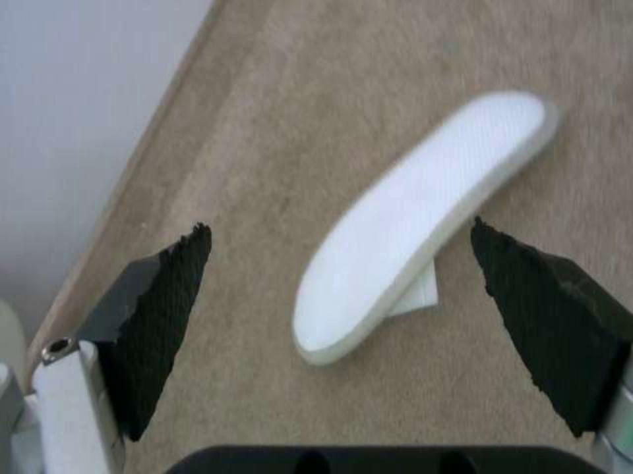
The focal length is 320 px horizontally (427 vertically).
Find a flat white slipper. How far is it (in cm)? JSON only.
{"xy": [422, 216], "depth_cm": 25.2}
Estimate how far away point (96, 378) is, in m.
0.069
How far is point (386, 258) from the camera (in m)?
0.255
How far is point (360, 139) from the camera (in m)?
0.364
